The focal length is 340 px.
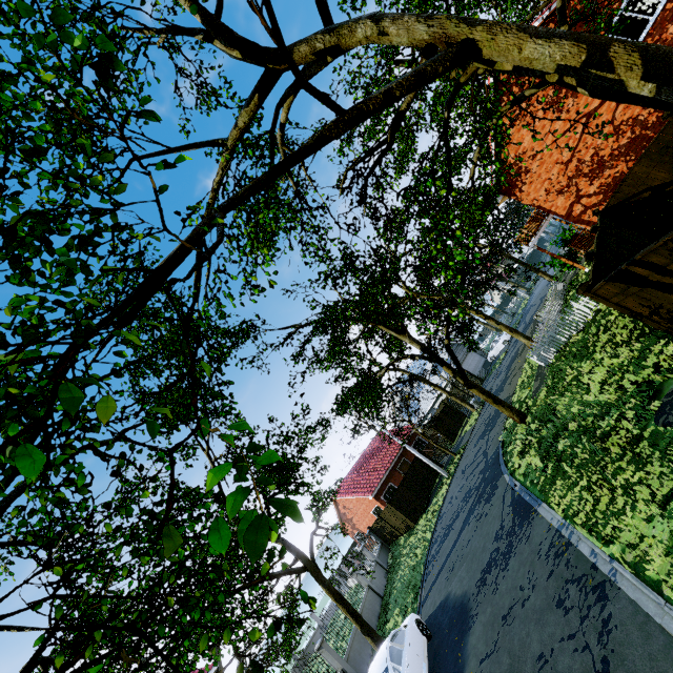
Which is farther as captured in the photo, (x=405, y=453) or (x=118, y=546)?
(x=405, y=453)

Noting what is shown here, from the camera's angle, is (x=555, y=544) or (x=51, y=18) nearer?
(x=51, y=18)

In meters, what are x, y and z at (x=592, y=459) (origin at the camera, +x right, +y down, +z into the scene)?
(6.45, 3.09, 8.48)

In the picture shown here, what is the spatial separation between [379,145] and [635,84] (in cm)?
397

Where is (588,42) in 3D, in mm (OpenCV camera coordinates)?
(3266, -3811, 4363)

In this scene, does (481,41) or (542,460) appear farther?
(542,460)

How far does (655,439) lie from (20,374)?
36.8 feet

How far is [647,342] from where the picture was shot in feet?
30.0

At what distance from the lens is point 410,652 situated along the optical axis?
10227mm

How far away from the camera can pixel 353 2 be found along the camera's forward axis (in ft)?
29.0

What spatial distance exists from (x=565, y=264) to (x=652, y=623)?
76.5 feet

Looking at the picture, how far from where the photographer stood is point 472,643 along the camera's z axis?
29.4ft

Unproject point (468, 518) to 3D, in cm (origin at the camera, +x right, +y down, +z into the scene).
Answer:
(601, 831, 1534)

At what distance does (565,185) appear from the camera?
17.6 metres

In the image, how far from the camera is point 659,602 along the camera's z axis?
4.93 meters

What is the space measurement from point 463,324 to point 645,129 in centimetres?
1154

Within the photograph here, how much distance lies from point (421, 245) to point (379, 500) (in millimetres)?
29029

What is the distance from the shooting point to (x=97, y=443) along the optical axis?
5.57 meters

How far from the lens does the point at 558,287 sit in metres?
24.7

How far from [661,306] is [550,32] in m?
5.38

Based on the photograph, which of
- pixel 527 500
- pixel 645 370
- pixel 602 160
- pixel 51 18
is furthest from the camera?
pixel 602 160

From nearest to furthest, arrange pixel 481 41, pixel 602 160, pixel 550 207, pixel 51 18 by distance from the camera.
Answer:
pixel 51 18 < pixel 481 41 < pixel 602 160 < pixel 550 207

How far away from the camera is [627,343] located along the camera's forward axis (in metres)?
10.4
